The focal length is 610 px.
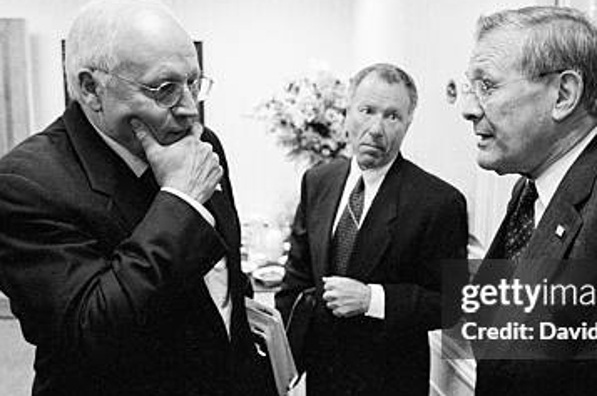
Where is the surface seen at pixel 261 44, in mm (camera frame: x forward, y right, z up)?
(4956, -291, 1248)

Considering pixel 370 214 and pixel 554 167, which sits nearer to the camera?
pixel 554 167

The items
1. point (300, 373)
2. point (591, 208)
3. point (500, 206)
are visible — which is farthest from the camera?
point (300, 373)

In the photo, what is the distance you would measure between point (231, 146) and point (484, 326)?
13.0 feet

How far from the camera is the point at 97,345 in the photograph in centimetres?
98

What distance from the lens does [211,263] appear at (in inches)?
41.5

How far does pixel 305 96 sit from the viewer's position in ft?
8.31

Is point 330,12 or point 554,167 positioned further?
point 330,12

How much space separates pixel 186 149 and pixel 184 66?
147 millimetres

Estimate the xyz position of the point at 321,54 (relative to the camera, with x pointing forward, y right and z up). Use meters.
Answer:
(4.99, 0.20, 1.18)

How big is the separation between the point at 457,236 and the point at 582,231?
2.17ft

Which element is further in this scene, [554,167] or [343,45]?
[343,45]

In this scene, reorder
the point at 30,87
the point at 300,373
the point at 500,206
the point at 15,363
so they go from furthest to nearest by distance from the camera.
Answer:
the point at 30,87 > the point at 15,363 > the point at 300,373 > the point at 500,206

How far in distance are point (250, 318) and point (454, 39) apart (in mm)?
935

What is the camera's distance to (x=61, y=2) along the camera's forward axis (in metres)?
4.86

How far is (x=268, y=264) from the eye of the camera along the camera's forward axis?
294cm

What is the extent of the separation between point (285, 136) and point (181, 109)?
150cm

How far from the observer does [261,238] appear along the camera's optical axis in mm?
3023

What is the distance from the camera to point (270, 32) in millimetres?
4946

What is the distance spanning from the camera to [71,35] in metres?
1.11

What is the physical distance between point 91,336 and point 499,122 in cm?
78

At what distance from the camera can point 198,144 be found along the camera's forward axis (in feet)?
3.65

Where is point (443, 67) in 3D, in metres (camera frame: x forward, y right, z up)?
(1.72, 0.42, 0.38)
